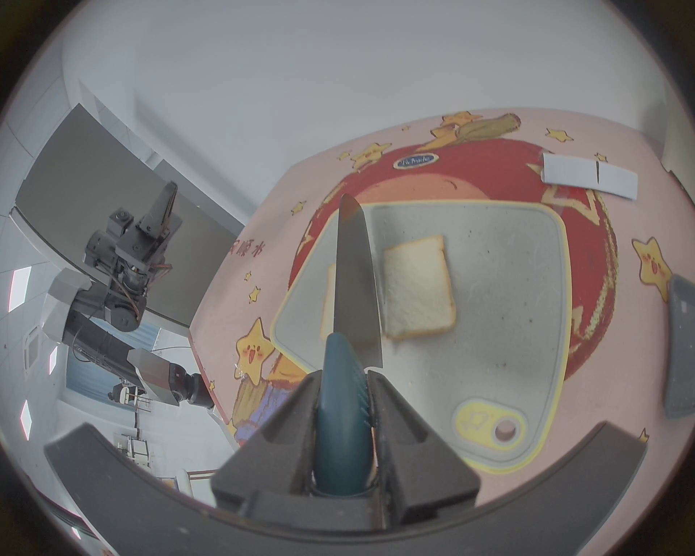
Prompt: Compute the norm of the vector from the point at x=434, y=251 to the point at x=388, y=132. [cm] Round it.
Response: approx. 34 cm

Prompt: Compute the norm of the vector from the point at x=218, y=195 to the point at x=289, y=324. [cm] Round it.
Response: approx. 119 cm

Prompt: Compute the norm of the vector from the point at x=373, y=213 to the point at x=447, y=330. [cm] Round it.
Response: approx. 15 cm

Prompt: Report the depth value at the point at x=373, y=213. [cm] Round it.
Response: approx. 21 cm

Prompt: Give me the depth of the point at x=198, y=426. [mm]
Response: approx. 402 mm

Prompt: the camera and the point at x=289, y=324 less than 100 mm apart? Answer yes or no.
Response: no

